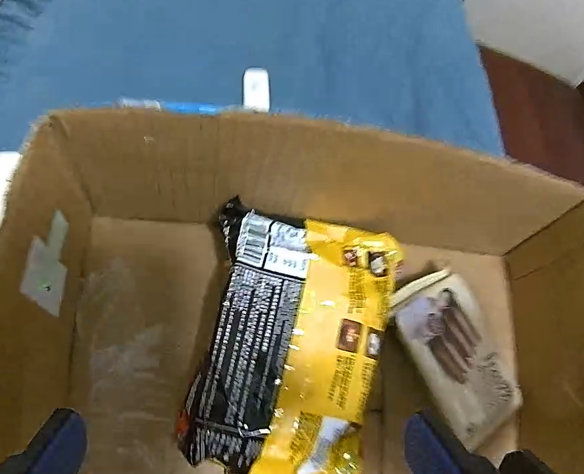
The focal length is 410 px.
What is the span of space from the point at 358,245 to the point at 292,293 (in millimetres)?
61

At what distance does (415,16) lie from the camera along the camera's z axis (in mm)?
865

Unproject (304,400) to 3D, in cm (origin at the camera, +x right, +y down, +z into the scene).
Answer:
(0.8, 8.5, 20.3)

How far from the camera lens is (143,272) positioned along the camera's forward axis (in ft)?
0.793

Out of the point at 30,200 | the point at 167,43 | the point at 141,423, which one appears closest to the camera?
the point at 30,200

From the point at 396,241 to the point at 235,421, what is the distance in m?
0.151

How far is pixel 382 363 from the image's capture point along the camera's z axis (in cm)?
24.9

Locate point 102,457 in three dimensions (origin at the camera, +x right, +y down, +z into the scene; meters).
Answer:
(-0.108, 0.127, 0.194)

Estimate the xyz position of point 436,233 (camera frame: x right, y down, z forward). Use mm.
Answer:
(102, -4, 277)

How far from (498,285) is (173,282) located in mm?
246

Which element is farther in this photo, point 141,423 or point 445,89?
point 445,89

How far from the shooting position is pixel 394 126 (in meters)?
0.740

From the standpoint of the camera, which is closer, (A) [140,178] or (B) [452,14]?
(A) [140,178]

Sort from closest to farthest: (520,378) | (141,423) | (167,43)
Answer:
1. (141,423)
2. (520,378)
3. (167,43)

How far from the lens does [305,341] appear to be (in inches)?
8.44

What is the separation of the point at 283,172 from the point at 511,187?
0.140 metres

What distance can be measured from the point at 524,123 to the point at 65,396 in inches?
71.00

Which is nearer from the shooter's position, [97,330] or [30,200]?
[30,200]

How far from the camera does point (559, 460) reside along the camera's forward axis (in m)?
0.208

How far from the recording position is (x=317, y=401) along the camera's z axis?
204 millimetres

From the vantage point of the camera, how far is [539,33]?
57.34 inches

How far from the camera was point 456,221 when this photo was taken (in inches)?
10.35

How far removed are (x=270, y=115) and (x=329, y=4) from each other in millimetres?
802
